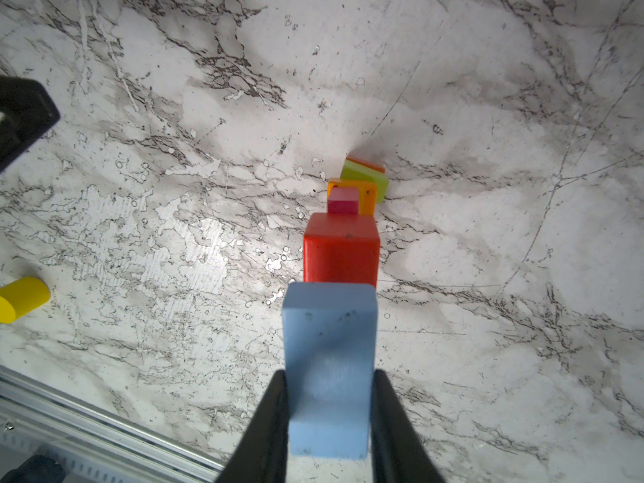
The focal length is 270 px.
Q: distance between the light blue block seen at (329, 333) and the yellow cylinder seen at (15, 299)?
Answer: It's about 0.328 metres.
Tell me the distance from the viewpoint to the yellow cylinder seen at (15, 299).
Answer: Maybe 0.255 metres.
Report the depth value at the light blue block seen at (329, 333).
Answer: 0.081 metres.
